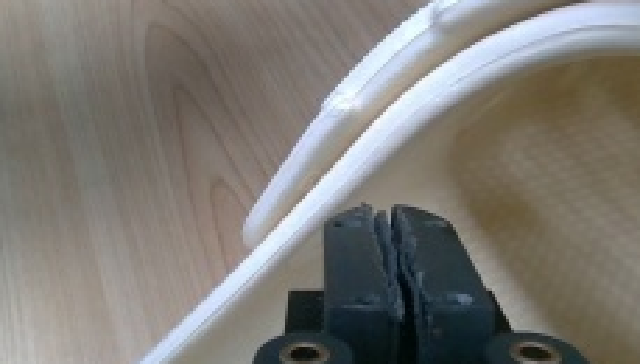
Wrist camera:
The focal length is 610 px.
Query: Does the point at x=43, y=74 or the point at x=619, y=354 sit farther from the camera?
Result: The point at x=43, y=74.
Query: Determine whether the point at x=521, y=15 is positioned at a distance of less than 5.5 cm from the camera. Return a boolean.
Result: False
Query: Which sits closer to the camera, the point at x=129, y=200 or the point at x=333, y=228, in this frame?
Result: The point at x=333, y=228.
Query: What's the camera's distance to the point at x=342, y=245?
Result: 9.4 cm.
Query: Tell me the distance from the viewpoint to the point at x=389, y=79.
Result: 9.4 cm.
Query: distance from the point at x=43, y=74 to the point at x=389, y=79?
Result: 20.6 cm.
